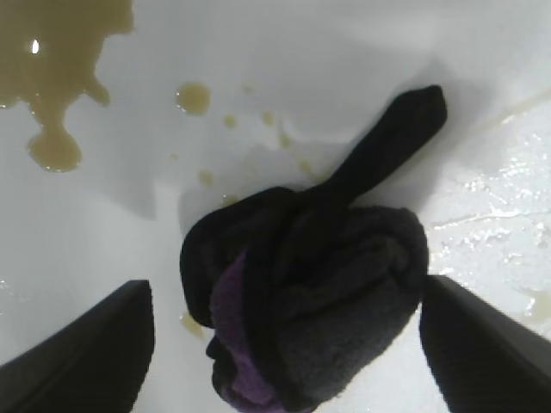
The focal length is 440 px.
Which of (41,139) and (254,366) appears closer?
(254,366)

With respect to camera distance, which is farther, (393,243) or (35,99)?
(35,99)

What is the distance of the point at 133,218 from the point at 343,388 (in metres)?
0.096

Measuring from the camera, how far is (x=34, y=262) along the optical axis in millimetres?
184

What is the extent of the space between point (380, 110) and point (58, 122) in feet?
0.367

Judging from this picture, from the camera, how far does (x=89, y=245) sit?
0.578 feet

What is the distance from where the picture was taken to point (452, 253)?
0.151 m

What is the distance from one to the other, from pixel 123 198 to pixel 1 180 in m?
0.050

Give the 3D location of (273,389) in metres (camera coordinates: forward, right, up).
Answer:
(0.124, -0.001, -0.054)

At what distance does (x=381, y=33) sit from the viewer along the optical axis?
12.9cm

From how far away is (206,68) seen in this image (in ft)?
0.463

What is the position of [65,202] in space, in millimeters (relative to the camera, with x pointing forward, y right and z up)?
(170, -81, -2)

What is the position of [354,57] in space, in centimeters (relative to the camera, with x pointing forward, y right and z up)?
(13.3, 2.3, 4.2)

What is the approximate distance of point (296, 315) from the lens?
11.9 centimetres

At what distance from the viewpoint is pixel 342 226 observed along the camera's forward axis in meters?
0.130

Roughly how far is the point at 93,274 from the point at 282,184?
0.090 m

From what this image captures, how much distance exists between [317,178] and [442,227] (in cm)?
4.5

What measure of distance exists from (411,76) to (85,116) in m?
0.110

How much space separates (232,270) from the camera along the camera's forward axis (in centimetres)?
12.8

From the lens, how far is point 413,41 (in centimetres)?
12.9

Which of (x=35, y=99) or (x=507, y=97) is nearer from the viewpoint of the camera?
(x=507, y=97)
